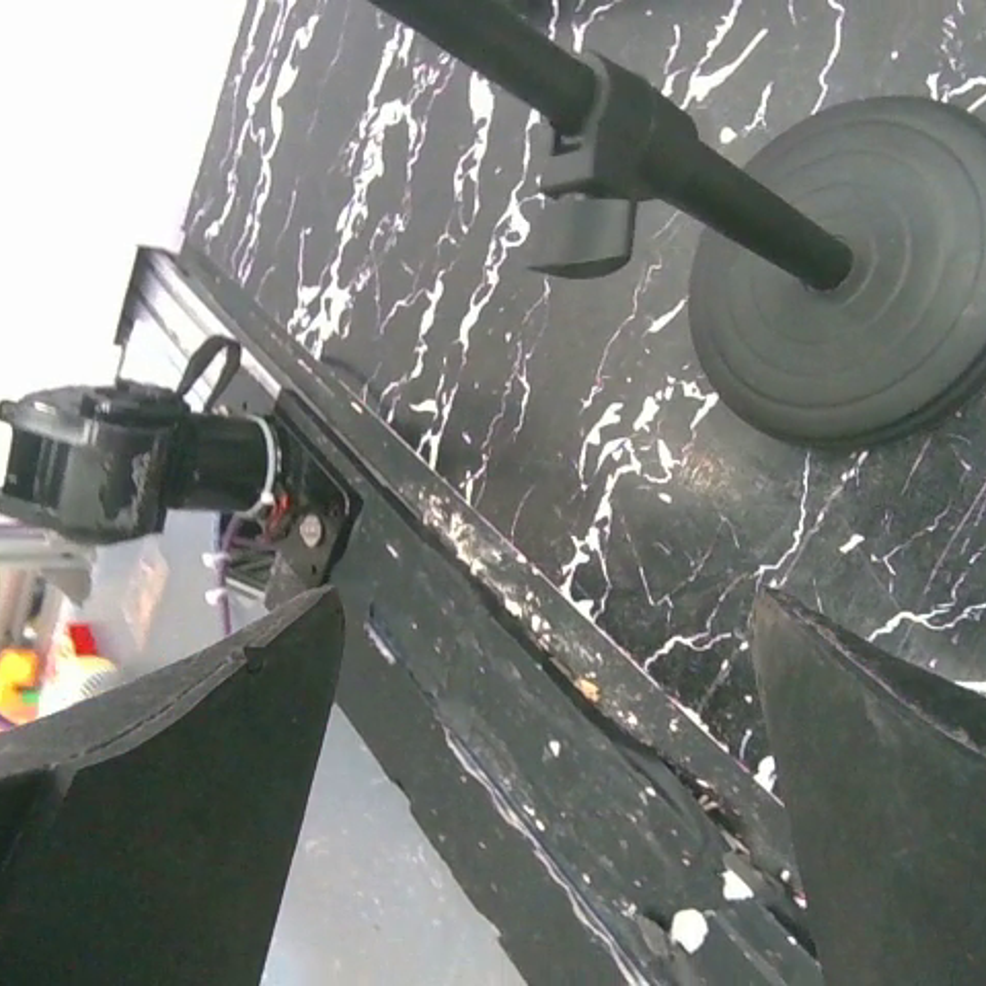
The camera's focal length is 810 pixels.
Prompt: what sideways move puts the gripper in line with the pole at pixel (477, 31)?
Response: Left: 1.2 centimeters.

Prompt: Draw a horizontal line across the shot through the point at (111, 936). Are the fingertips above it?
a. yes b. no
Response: a

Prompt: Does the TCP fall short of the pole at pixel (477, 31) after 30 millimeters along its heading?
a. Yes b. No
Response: a

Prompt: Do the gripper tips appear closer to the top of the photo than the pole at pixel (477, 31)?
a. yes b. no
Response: b

